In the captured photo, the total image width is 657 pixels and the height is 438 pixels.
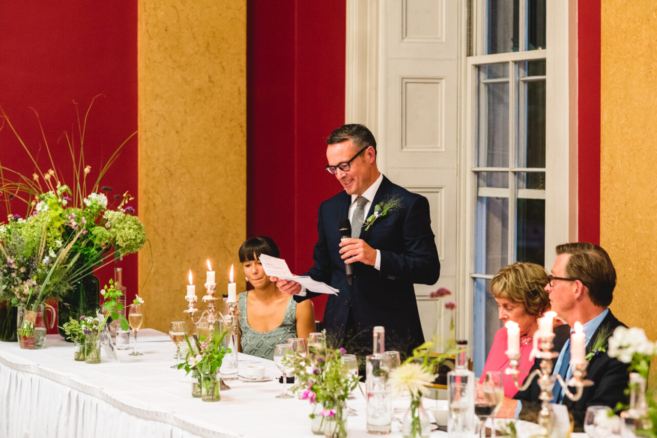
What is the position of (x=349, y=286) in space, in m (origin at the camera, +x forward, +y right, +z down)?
(6.70, 0.09, 0.28)

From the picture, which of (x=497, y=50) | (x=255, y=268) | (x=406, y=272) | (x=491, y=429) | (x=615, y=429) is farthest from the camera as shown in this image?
(x=497, y=50)

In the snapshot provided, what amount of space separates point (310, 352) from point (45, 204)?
2723mm

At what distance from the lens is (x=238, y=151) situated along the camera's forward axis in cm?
1056

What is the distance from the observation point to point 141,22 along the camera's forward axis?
996cm

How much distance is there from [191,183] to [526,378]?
532 centimetres

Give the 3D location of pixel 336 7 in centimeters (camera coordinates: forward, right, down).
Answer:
(1037, 5, -137)

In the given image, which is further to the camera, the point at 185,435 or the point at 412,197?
the point at 412,197

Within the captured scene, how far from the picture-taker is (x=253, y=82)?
1088 cm

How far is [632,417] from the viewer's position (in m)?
2.99

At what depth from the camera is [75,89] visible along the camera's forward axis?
984 cm

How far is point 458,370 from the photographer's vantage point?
3.75 metres

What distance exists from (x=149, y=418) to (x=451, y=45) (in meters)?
5.00

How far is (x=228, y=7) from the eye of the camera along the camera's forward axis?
10.4 meters

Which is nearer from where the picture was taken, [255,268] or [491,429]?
[491,429]

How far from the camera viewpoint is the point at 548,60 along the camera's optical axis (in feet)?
27.5

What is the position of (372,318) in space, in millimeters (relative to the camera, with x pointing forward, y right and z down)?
(6609, 183, 410)

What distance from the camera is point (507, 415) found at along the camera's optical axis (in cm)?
432

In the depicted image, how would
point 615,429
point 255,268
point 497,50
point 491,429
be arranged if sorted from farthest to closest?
point 497,50 → point 255,268 → point 491,429 → point 615,429

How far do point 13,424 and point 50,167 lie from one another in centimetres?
348

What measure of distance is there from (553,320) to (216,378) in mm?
1328

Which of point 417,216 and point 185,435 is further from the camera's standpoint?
point 417,216

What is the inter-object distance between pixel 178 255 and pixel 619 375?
605cm
